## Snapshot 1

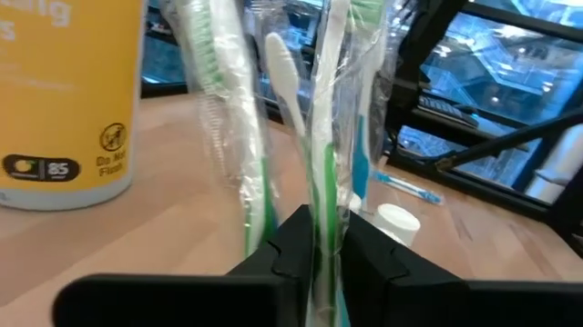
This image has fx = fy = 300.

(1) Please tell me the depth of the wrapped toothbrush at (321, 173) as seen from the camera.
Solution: From the look of it, the wrapped toothbrush at (321, 173) is 9 cm from the camera.
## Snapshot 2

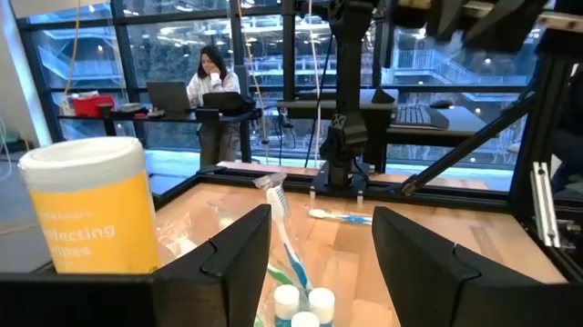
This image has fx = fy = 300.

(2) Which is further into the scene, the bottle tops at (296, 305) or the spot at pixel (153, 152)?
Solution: Of the bottle tops at (296, 305) and the spot at pixel (153, 152), the one sitting further away is the spot at pixel (153, 152).
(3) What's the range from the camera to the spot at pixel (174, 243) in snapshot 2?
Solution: The spot at pixel (174, 243) in snapshot 2 has a depth from the camera of 52 cm.
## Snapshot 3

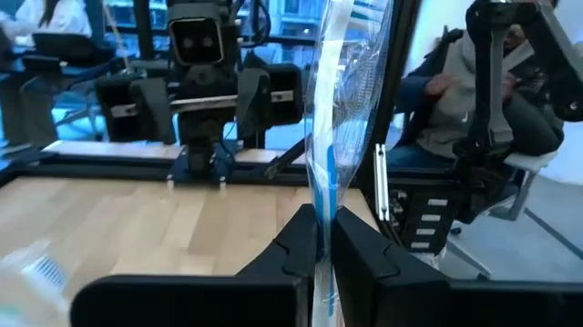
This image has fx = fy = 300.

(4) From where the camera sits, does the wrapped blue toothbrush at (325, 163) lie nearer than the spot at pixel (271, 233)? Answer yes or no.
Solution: Yes.
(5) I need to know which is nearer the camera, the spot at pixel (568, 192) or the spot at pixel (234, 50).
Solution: Between the spot at pixel (234, 50) and the spot at pixel (568, 192), the nearer to the camera turns out to be the spot at pixel (234, 50).
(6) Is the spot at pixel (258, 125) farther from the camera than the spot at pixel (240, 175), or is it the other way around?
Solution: Of the spot at pixel (258, 125) and the spot at pixel (240, 175), the camera is farther from the spot at pixel (240, 175).
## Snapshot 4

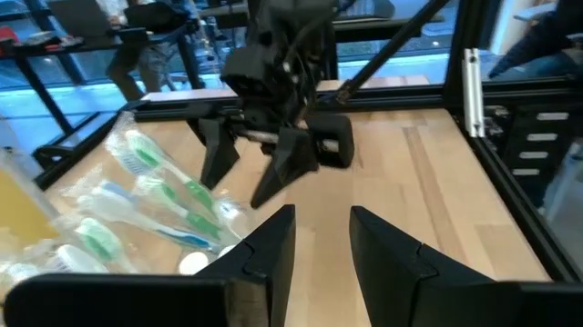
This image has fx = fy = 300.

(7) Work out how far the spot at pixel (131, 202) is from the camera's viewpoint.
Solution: The spot at pixel (131, 202) appears at a camera distance of 22 cm.
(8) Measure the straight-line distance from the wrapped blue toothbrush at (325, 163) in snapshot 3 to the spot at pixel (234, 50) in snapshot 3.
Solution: The direct distance between the wrapped blue toothbrush at (325, 163) in snapshot 3 and the spot at pixel (234, 50) in snapshot 3 works out to 23 cm.
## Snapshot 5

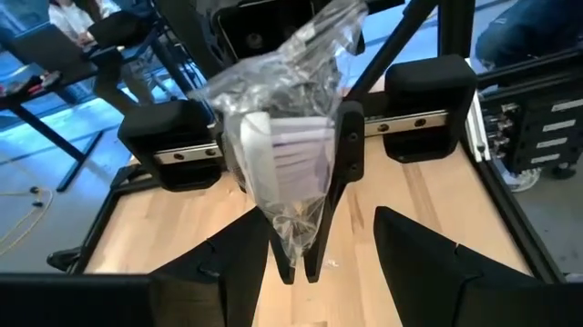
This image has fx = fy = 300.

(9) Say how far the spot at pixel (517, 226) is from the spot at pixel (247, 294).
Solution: Taking depth into account, the spot at pixel (517, 226) and the spot at pixel (247, 294) are 41 cm apart.
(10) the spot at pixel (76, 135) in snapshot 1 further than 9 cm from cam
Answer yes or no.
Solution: Yes.
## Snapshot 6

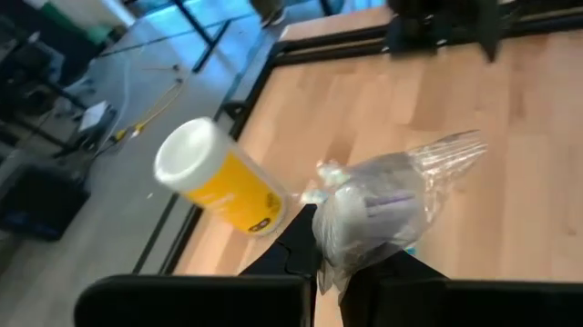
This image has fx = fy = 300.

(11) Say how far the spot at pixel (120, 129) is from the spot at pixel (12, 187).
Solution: The segment joining the spot at pixel (120, 129) and the spot at pixel (12, 187) has a length of 101 cm.
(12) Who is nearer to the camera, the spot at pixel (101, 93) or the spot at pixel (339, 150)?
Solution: Checking the spot at pixel (101, 93) against the spot at pixel (339, 150), the one with less depth is the spot at pixel (339, 150).
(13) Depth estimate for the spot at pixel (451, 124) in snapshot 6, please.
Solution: From where the picture was taken, the spot at pixel (451, 124) in snapshot 6 is about 48 cm away.
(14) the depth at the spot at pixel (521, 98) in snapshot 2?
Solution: The distance between the lens and the spot at pixel (521, 98) in snapshot 2 is 53 cm.
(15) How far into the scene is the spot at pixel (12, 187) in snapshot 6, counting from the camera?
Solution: Seen from the camera, the spot at pixel (12, 187) in snapshot 6 lies at a depth of 214 cm.
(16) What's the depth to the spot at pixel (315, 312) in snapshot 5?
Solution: The camera is separated from the spot at pixel (315, 312) in snapshot 5 by 38 cm.
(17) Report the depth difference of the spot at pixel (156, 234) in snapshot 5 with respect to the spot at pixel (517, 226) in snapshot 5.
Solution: The spot at pixel (156, 234) in snapshot 5 is more remote from the camera than the spot at pixel (517, 226) in snapshot 5 by 20 cm.
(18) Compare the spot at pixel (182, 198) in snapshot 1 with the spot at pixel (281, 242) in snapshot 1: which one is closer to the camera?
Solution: Measured from the camera, the closer of the spot at pixel (182, 198) in snapshot 1 and the spot at pixel (281, 242) in snapshot 1 is the spot at pixel (281, 242) in snapshot 1.
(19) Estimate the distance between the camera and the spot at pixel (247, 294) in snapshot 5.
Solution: The distance between the camera and the spot at pixel (247, 294) in snapshot 5 comes out to 8 cm.
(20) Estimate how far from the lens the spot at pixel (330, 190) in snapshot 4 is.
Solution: The estimated depth of the spot at pixel (330, 190) in snapshot 4 from the camera is 43 cm.
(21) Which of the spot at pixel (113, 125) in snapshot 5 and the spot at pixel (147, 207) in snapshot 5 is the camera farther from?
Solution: Out of the spot at pixel (113, 125) in snapshot 5 and the spot at pixel (147, 207) in snapshot 5, the one further from the camera is the spot at pixel (113, 125) in snapshot 5.
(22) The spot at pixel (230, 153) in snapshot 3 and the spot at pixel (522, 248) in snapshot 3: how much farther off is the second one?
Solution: The distance from the camera to the spot at pixel (522, 248) in snapshot 3 exceeds that to the spot at pixel (230, 153) in snapshot 3 by 107 cm.
